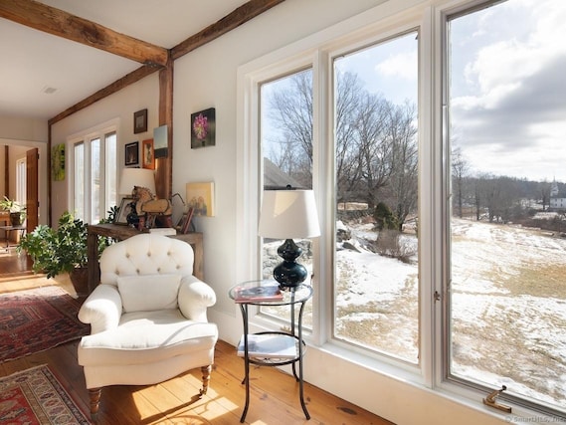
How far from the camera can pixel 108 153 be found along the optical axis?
15.5 feet

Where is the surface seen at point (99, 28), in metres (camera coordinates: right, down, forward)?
(-1.52, -1.53, 2.90)

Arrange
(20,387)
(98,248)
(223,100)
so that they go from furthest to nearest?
(98,248) → (223,100) → (20,387)

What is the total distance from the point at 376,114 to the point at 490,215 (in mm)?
840

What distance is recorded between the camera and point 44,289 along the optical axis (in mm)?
4333

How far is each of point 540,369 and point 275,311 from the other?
1.62 metres

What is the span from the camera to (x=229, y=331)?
286 centimetres

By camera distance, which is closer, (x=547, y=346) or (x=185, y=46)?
(x=547, y=346)

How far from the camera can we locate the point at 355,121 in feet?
7.31

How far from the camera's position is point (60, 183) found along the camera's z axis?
19.8ft

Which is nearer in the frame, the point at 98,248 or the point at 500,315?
the point at 500,315

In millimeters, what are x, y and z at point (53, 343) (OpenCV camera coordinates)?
(-1835, 1048, 2770)

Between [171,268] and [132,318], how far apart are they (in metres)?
0.45

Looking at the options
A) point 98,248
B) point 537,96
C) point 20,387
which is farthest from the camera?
point 98,248

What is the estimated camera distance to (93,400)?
1808mm

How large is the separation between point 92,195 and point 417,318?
4831 mm

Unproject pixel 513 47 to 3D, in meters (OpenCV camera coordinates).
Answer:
(1.04, -0.74, 1.64)

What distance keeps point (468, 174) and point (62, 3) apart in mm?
3014

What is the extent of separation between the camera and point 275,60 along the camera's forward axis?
8.23 feet

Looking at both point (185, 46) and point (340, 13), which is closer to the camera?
point (340, 13)

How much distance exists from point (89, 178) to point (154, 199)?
2757 mm

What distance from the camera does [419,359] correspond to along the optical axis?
1.93 metres

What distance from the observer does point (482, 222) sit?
5.78ft
